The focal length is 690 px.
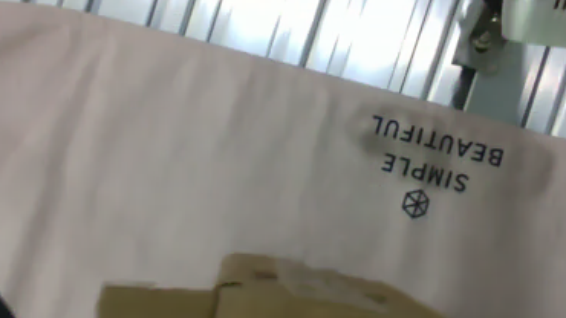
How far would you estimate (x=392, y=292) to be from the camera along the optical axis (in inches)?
15.28

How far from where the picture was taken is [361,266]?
1.414ft

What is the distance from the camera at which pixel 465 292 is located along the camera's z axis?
432 millimetres

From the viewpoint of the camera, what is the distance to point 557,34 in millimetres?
257

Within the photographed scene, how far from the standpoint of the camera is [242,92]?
0.434m

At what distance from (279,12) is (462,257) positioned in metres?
0.191

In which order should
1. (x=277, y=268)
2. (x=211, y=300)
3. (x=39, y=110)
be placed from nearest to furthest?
(x=211, y=300) < (x=277, y=268) < (x=39, y=110)

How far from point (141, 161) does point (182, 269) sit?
0.239ft

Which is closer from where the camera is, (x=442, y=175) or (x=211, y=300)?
(x=211, y=300)

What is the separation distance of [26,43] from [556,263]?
13.95 inches

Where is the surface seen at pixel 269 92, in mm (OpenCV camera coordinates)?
(-8, -42, 434)

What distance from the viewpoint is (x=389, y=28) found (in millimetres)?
443

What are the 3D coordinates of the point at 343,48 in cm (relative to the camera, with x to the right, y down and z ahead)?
(3.8, -7.0, 44.1)

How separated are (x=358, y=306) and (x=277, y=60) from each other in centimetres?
19.2

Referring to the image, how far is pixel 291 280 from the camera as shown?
339mm

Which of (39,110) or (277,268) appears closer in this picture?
(277,268)

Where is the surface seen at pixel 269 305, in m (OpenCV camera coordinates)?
(-0.005, 0.061, 0.286)

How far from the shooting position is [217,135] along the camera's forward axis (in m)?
0.432

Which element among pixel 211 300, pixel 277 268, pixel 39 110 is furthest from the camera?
pixel 39 110

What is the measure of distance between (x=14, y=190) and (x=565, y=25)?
325 millimetres

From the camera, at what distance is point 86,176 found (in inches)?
16.84

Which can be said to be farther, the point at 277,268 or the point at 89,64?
the point at 89,64

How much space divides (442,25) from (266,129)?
0.421 feet
